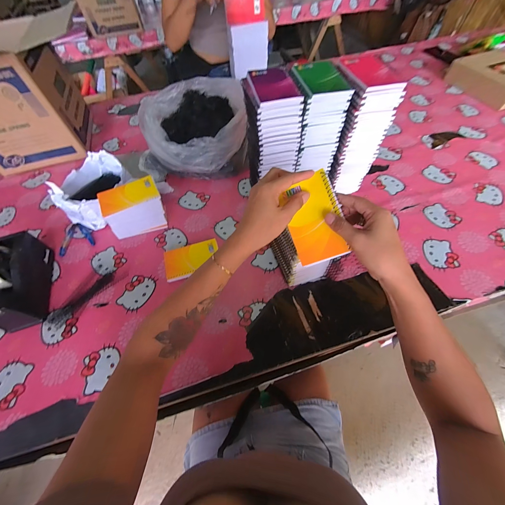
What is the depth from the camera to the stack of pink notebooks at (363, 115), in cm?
58.4
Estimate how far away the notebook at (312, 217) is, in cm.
36.0
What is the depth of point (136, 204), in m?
0.56
